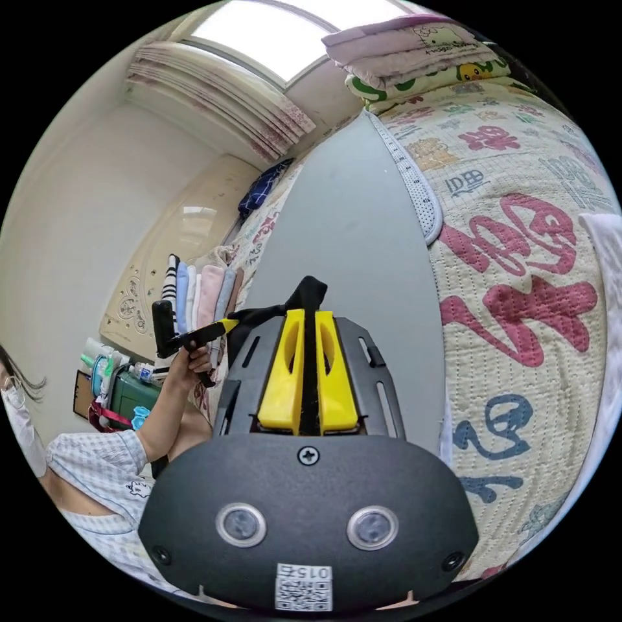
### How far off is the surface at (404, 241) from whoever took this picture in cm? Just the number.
18.7

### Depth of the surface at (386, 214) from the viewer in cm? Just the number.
22.4

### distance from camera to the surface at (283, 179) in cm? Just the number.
99.6

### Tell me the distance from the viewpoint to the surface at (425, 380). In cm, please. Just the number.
12.3

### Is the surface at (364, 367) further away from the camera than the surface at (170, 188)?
no

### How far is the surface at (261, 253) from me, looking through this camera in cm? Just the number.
58.8

